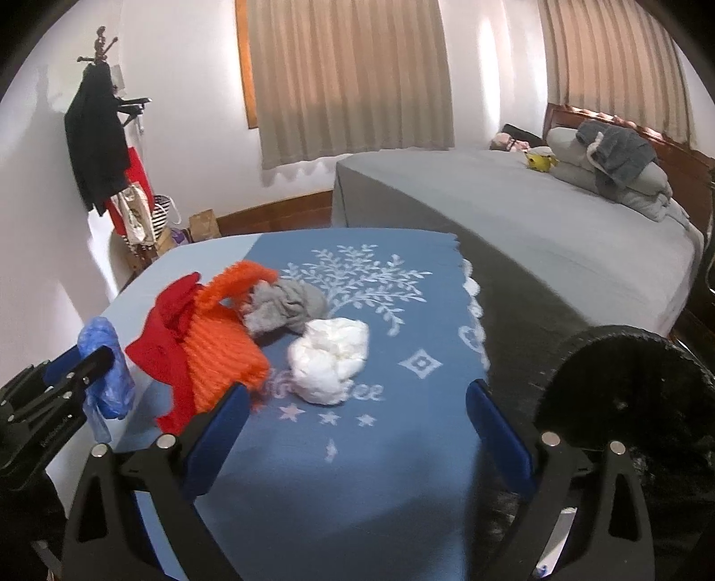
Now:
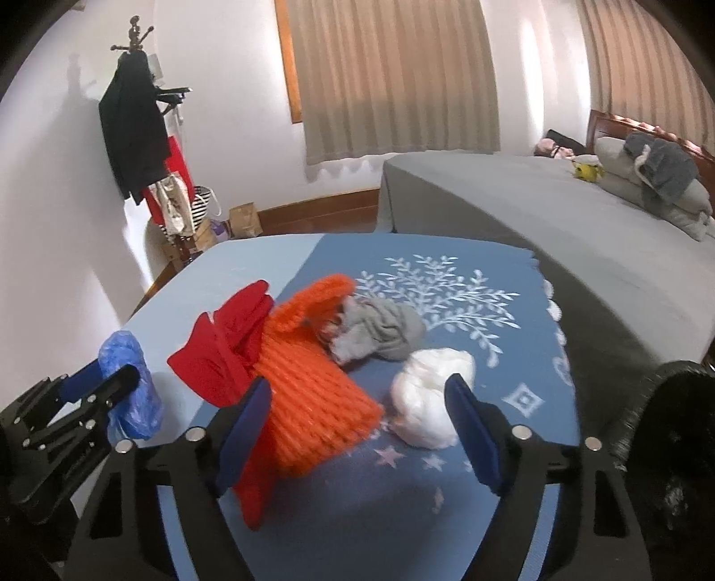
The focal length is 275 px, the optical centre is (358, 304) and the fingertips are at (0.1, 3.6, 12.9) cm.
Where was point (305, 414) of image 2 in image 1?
[212, 368]
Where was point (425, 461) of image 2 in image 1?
[321, 417]
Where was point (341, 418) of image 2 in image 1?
[236, 368]
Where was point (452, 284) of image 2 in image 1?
[367, 268]
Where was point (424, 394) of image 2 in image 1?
[312, 353]
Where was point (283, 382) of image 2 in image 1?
[201, 347]
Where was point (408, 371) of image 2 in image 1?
[305, 337]
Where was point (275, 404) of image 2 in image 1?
[194, 362]
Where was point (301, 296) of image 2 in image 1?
[217, 279]
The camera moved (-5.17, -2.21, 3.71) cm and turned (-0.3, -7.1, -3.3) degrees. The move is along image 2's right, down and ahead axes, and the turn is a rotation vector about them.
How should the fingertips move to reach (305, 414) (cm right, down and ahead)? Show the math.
Same point in image 1: (212, 368)
Lens distortion: noticeable, but triangulation still works here
Without the rotation = (212, 368) rotated by (0.3, 7.1, 3.3) degrees = (250, 356)
Shift in y = 356 - 414 = -58 px
Pixels from centre = 356 - 304 = 52 px
Depth = (focal length * move down - pixels from centre * move ahead) / shift = (275 * (-2.21) - 52 * 3.71) / (-58) = (-607.75 - 192.92) / (-58) = -800.67 / (-58) = 13.8 cm
Right of the camera: about -2.9 cm
Down from the camera: about 6.0 cm
Offset = (right, down, depth) - fingertips = (-2.9, 6.0, 13.8) - (0.1, 3.6, 12.9) = (-3.0, 2.4, 0.9) cm
Between the fingers? no
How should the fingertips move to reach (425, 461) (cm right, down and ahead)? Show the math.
Same point in image 1: (321, 417)
Lens distortion: too large to triangulate
Estimated depth: about 15.4 cm
Right of the camera: about 4.3 cm
Down from the camera: about 10.2 cm
Offset = (right, down, depth) - fingertips = (4.3, 10.2, 15.4) - (0.1, 3.6, 12.9) = (4.2, 6.6, 2.5) cm
Between the fingers? no
